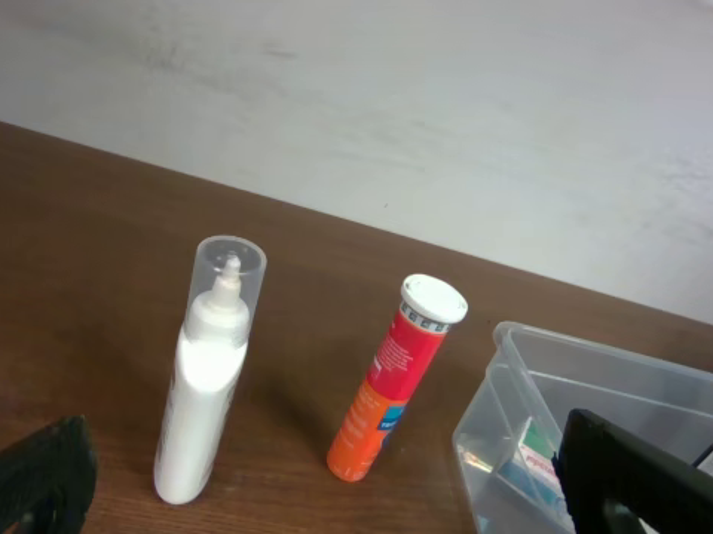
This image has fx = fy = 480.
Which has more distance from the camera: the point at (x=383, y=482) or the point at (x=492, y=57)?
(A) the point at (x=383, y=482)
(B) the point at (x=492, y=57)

(B)

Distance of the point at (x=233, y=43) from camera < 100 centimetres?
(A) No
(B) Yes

(B)

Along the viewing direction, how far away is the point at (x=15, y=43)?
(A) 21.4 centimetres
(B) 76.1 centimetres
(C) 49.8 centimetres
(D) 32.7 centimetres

(C)

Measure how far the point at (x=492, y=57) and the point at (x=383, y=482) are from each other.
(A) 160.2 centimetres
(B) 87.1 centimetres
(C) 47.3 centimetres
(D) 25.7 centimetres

(C)

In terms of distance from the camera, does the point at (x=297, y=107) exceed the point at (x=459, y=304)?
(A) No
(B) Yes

(B)

